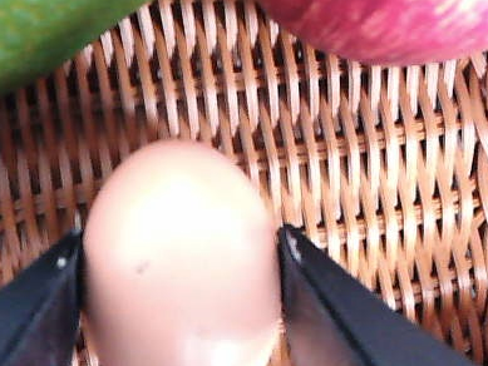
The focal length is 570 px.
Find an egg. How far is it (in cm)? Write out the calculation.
Position in the image: (183, 302)
Edge pixels: (85, 276), (278, 273)
Apparent span = √((278 − 85)² + (276 − 273)²) = 193 px
Real span ≈ 3.8 cm
Distance = focal length × real span ÷ apparent span = 570 × 3.8 ÷ 193 = 11.2 cm
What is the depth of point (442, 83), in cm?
14.9
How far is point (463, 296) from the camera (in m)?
0.15
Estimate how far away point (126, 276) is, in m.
0.11
